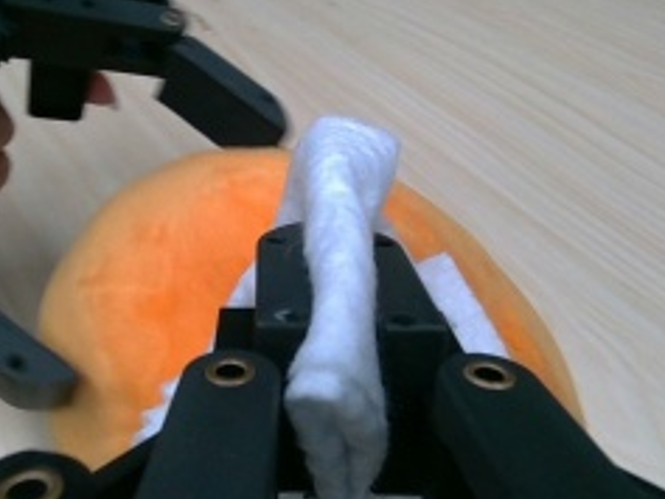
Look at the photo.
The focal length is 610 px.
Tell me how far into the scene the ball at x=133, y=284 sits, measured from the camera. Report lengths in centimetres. 10.9
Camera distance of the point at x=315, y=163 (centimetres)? 11.0
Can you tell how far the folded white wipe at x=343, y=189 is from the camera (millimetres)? 98
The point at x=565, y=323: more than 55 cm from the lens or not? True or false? false
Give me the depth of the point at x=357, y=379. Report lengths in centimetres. 7.1
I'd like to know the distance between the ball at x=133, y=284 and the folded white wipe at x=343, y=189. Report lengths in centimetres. 4.3
